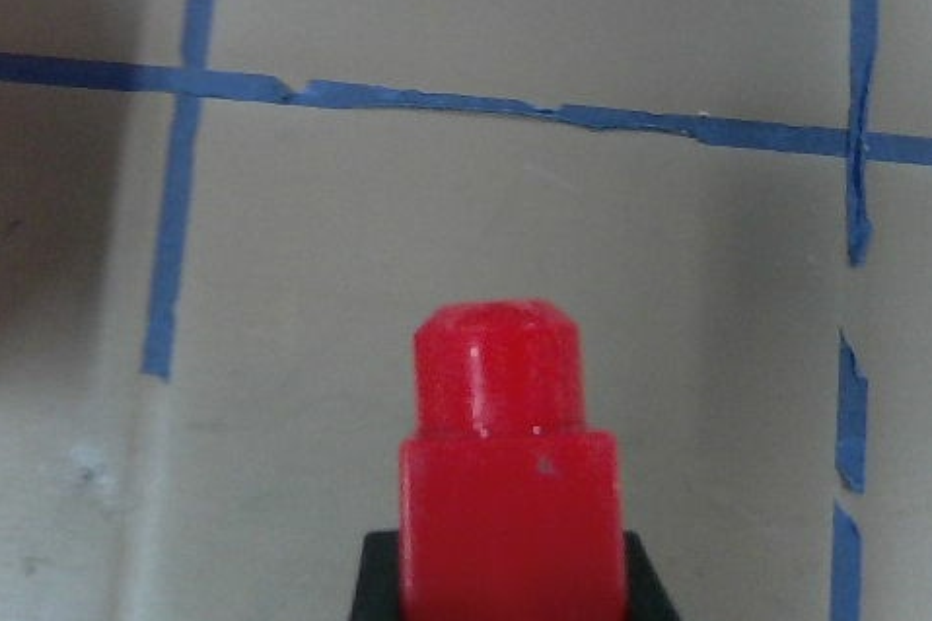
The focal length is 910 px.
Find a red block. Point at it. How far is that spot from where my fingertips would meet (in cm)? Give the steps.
Where the fingertips would meet: at (500, 588), depth: about 16.0 cm
Red block: at (514, 604), depth: about 13.2 cm
Forward = object depth - fingertip depth = 13.2 - 16.0 = -2.8 cm
Right of the fingertips: about 0.0 cm
Down from the fingertips: about -0.8 cm
Straight-line distance = sqrt(forward^2 + right^2 + down^2) = sqrt((-2.8)^2 + 0.0^2 + (-0.8)^2) = 2.9 cm
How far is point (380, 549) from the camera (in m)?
0.154
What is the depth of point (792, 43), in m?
0.327
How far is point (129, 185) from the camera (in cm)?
32.7
